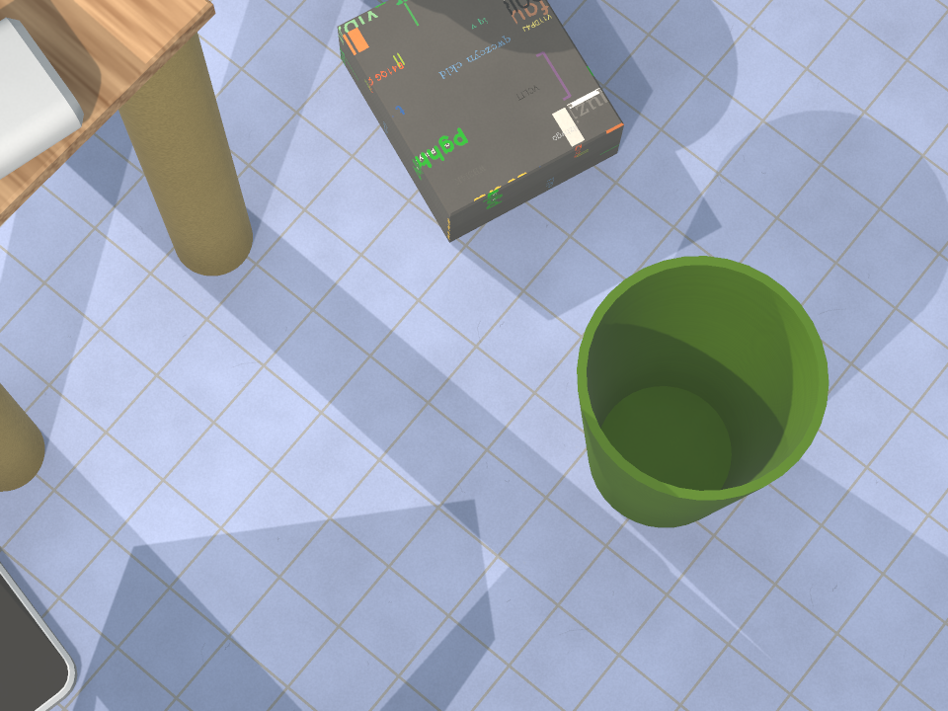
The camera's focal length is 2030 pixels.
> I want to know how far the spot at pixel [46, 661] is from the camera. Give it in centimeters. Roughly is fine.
70 cm
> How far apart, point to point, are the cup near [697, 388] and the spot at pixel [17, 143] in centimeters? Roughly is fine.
29 cm
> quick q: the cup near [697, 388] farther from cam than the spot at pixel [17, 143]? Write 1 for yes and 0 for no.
1
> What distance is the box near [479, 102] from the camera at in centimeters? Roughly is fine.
73 cm
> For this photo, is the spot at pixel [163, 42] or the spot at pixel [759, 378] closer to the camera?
the spot at pixel [163, 42]
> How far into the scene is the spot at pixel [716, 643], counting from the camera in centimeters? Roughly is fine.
71 cm
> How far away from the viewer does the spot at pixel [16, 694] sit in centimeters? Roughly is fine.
70 cm
